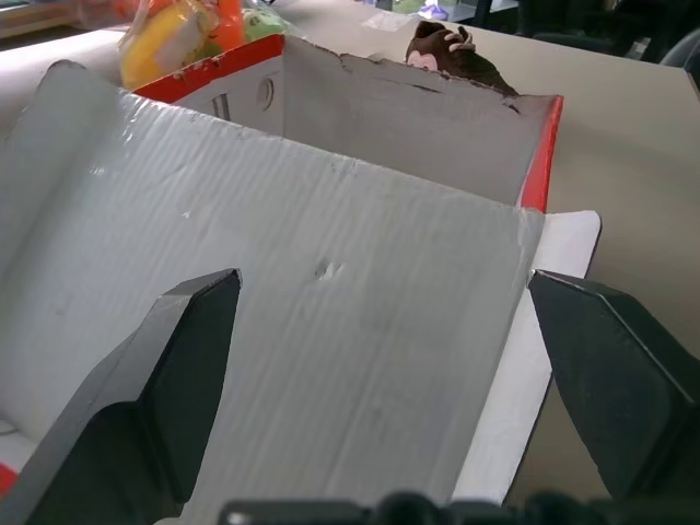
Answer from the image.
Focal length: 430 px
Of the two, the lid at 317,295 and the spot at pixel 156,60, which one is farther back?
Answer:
spot at pixel 156,60
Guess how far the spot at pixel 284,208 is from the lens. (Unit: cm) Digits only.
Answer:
14.9
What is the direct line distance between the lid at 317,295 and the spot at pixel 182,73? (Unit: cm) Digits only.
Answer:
12.6
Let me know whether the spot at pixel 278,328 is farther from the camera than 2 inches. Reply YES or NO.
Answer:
YES
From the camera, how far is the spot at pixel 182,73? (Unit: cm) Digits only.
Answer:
19.0
